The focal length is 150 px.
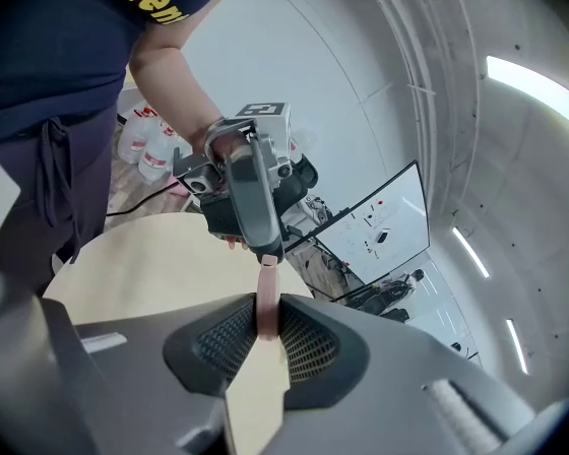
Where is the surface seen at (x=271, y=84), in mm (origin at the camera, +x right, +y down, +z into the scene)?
(-105, -1470, 1218)

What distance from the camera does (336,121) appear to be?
164.6cm

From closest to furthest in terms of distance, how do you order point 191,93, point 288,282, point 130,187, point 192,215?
point 191,93 < point 192,215 < point 288,282 < point 130,187

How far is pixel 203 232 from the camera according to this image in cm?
46.3

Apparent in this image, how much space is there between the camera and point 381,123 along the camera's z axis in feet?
5.722

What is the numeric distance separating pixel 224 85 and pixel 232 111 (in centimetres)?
28.0

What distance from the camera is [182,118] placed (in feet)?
0.527

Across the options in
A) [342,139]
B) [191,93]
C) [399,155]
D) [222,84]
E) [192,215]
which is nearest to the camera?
[191,93]

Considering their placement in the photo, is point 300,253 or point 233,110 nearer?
point 233,110

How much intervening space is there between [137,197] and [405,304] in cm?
531.0

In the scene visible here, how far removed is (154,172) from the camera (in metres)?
1.098

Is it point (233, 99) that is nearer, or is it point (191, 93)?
point (191, 93)

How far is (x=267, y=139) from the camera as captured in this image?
0.501 ft

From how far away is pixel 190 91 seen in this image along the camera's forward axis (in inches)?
5.82

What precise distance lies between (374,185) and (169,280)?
306.3 cm

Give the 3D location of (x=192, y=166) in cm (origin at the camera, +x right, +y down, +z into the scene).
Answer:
(-10.2, -6.8, 14.7)

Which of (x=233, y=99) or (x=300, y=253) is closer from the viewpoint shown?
(x=233, y=99)

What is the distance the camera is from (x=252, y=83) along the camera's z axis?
45.99 inches

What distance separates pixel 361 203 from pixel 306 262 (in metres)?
1.943

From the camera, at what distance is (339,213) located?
3.403 feet

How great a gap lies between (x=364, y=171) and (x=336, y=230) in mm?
1753

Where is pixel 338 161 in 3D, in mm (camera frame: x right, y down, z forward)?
(796, -937, 2062)

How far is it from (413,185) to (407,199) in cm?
11.7
